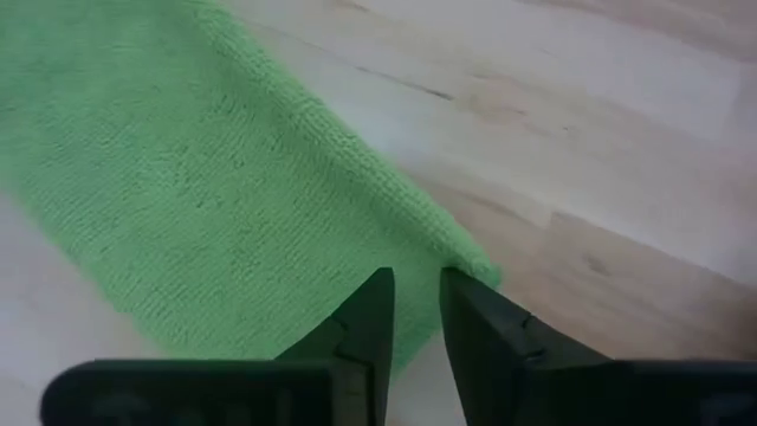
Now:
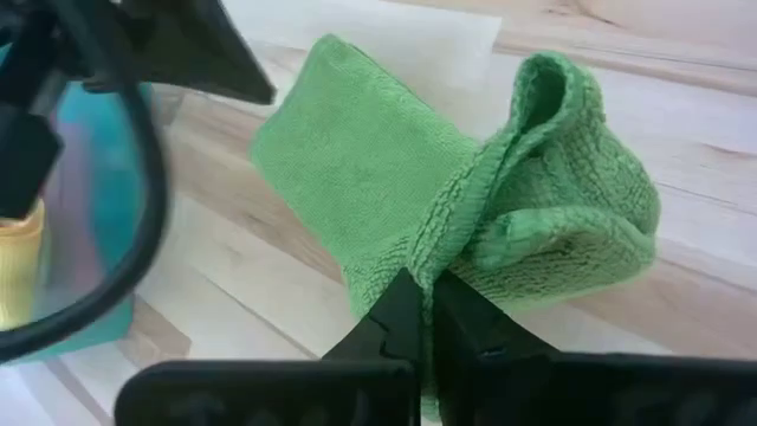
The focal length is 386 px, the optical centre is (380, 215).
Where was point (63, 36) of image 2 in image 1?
moved
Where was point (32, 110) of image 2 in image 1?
moved
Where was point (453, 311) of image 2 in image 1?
on the gripper
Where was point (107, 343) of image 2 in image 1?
out of view
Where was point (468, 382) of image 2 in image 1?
on the gripper
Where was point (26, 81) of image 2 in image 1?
moved
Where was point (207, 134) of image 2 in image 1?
out of view
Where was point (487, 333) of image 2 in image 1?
on the gripper
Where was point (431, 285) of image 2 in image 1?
on the gripper
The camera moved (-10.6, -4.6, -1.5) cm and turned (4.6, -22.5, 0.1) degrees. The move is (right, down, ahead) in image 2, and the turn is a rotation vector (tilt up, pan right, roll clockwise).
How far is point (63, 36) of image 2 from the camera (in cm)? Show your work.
In image 1: it moved, so can't triangulate
Depth ~ 14.1 cm
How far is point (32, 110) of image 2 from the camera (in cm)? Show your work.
In image 1: it moved, so can't triangulate
Depth ~ 12.8 cm
